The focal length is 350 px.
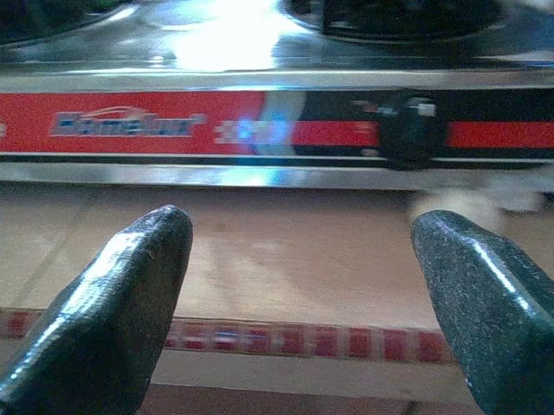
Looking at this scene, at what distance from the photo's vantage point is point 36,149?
27.1 cm

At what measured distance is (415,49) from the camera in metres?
0.257

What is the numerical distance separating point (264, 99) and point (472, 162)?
5.67 inches

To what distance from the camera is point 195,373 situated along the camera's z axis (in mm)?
227

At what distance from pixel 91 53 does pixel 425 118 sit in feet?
0.889

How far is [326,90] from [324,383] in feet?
0.618

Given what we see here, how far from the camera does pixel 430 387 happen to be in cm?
20.8

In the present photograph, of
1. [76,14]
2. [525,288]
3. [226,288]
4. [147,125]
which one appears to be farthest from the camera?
[76,14]

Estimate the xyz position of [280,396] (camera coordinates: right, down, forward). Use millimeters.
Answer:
(2, 131, 237)

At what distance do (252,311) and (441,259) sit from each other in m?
0.147

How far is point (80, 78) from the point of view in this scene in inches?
10.20

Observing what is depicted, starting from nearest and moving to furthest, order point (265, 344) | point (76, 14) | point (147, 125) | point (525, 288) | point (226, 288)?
point (525, 288) → point (265, 344) → point (226, 288) → point (147, 125) → point (76, 14)

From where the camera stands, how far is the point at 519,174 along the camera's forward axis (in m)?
0.230

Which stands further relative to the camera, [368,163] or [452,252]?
[368,163]

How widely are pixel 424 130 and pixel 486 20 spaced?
133 millimetres

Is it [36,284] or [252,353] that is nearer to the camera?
[252,353]

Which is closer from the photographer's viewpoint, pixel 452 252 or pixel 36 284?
pixel 452 252

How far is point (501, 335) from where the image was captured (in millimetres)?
64

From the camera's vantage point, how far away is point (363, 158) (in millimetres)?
240

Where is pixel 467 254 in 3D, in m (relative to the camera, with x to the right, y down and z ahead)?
(0.040, 0.011, 0.074)

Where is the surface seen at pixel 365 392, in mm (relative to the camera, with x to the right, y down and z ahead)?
(55, 119, 220)

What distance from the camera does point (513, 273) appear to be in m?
0.065

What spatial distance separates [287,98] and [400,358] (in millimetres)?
174
